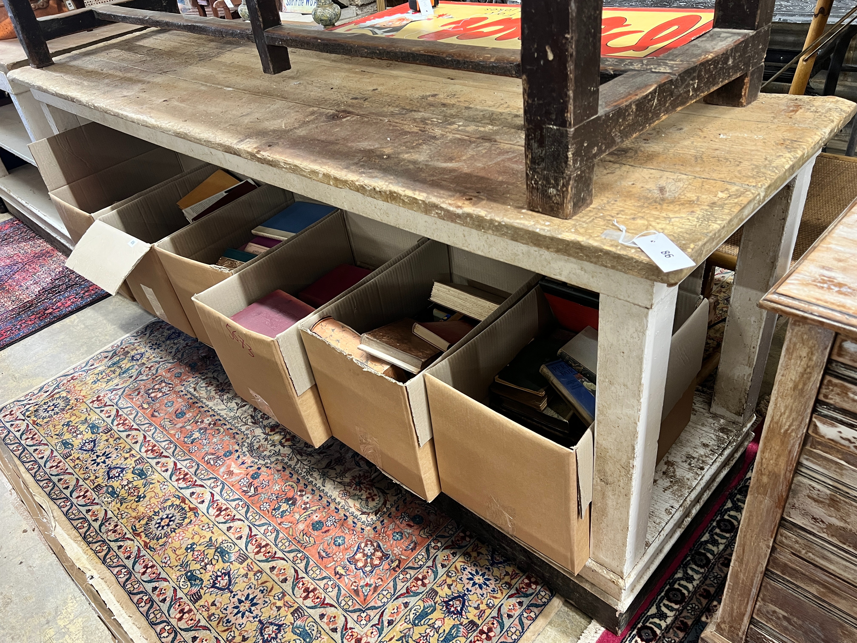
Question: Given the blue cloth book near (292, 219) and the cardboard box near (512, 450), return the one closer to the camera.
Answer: The cardboard box is nearer.

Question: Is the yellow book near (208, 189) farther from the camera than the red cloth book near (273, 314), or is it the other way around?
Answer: The yellow book is further away.

